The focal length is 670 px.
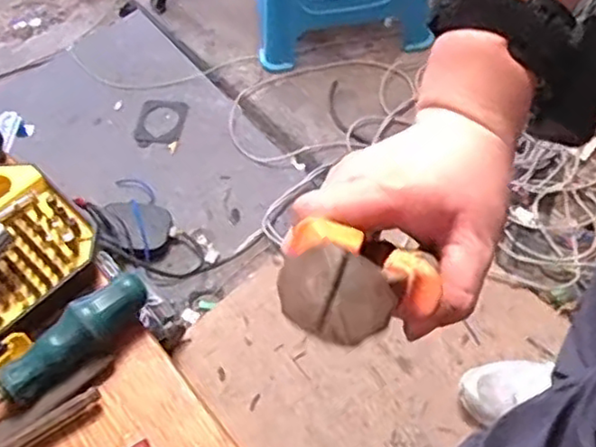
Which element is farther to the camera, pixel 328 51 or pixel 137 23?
pixel 137 23

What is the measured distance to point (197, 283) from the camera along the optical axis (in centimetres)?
126.8

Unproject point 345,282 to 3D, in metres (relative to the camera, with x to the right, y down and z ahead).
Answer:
(0.013, 0.017, 0.194)

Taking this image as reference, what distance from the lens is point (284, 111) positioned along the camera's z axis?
58.08 inches

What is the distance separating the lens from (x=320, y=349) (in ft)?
3.871

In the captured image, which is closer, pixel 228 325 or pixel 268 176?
pixel 228 325

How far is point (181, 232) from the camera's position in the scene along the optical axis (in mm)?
1318

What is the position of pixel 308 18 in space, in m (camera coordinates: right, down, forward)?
(0.023, -0.468, 1.513)

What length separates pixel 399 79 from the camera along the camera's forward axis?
1.467m

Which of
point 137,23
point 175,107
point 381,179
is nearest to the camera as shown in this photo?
point 381,179

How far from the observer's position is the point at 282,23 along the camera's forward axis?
1.481 meters

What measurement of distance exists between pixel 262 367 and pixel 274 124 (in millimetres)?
549

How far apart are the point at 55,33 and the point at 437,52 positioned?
5.530 ft

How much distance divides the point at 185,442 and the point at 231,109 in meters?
1.189

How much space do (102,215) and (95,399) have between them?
3.147 feet

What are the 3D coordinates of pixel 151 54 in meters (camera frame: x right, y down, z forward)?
(-0.365, -0.420, 1.636)

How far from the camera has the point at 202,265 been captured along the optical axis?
1285 mm

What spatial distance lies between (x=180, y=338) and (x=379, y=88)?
679 millimetres

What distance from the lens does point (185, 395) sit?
39.4 centimetres

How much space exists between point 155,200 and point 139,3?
2.274 feet

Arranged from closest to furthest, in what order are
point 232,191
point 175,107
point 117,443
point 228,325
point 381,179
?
point 381,179
point 117,443
point 228,325
point 232,191
point 175,107

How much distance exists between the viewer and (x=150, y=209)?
1340mm

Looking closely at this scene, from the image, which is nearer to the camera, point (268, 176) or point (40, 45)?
point (268, 176)
